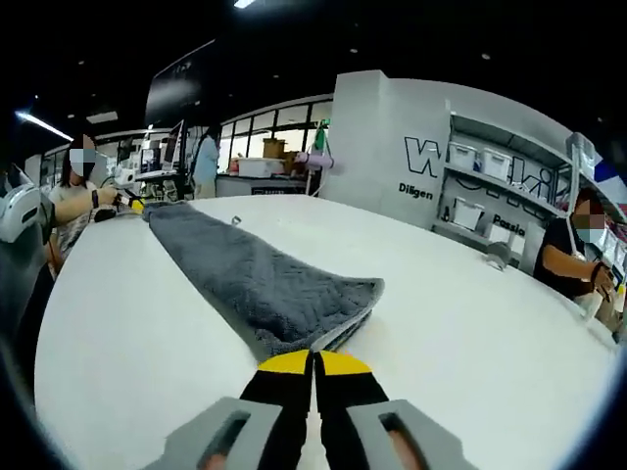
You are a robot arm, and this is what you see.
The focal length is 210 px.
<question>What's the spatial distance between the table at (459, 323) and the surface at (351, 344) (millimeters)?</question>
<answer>185 millimeters</answer>
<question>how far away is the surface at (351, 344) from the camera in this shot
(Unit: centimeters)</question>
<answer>20.1 centimeters</answer>
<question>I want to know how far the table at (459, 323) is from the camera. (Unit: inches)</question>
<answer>9.6 inches</answer>
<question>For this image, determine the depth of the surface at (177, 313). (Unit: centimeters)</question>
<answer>19.3 centimeters</answer>
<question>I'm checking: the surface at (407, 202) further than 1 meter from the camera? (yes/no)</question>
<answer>yes</answer>
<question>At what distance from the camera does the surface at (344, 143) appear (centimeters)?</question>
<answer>259.5 centimeters</answer>
